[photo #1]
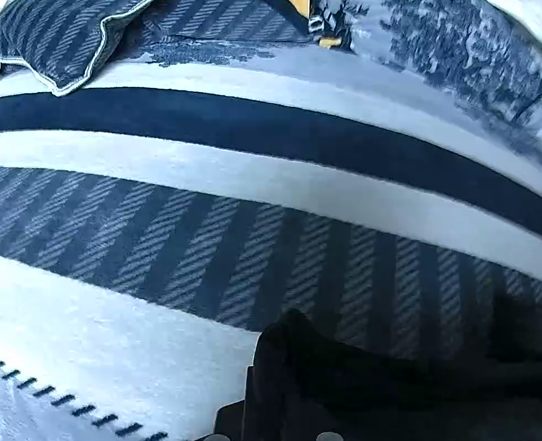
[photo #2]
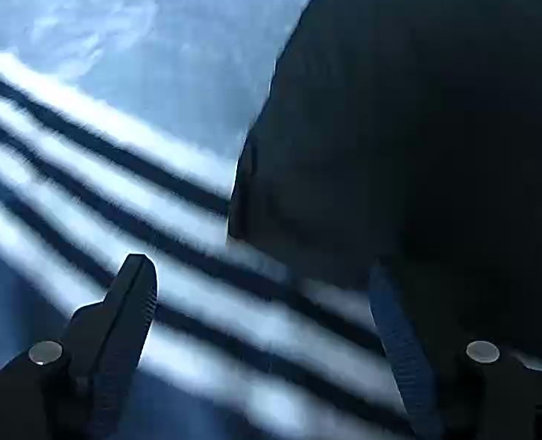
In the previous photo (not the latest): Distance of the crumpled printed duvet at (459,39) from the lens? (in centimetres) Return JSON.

{"estimate_cm": 44.3}

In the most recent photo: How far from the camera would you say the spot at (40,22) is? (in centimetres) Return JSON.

{"estimate_cm": 23.6}

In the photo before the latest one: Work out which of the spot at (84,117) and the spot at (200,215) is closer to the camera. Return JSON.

{"estimate": "spot at (200,215)"}

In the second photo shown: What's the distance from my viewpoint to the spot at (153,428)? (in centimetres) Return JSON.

{"estimate_cm": 14.6}

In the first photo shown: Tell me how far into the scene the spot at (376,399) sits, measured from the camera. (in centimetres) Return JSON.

{"estimate_cm": 15.4}

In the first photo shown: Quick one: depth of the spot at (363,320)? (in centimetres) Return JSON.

{"estimate_cm": 19.2}

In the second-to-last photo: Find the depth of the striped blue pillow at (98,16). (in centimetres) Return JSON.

{"estimate_cm": 36.0}

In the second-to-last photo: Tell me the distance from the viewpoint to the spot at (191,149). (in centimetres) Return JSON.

{"estimate_cm": 29.1}

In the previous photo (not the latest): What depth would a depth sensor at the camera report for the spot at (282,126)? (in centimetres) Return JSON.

{"estimate_cm": 33.1}

